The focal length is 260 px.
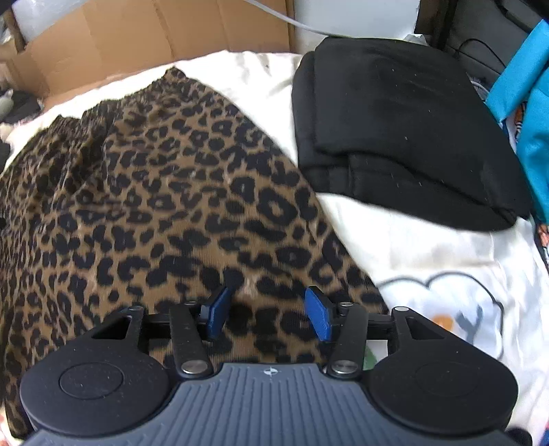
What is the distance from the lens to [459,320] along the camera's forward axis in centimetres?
14.3

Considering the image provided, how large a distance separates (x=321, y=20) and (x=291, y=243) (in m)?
0.35

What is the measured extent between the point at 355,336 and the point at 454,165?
0.627ft

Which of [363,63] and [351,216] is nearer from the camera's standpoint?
[351,216]

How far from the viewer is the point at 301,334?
0.15 m

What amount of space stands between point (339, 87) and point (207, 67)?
19.7cm

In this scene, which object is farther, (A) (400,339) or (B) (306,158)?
(B) (306,158)

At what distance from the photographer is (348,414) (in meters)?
0.04

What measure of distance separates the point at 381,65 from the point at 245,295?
10.69 inches

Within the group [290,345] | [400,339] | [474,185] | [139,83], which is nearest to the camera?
[400,339]

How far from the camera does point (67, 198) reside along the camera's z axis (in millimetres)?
198

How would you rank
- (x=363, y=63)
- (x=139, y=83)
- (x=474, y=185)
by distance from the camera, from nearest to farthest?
(x=474, y=185)
(x=363, y=63)
(x=139, y=83)

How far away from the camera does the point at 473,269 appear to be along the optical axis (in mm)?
162

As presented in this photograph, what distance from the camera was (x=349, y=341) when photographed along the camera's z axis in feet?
0.23

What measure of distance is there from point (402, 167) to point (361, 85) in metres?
0.10

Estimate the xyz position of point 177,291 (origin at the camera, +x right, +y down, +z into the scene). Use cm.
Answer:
(-6.5, 3.9, 16.1)

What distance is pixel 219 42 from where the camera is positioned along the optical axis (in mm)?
332

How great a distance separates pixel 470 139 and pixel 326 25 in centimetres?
27.4

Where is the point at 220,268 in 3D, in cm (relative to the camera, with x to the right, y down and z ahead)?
(-3.6, 2.3, 16.7)

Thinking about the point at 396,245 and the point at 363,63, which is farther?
the point at 363,63

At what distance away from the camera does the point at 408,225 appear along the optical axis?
0.18m

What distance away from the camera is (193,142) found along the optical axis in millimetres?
223

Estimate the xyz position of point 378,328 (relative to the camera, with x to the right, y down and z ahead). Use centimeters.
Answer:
(3.8, 3.5, 8.4)
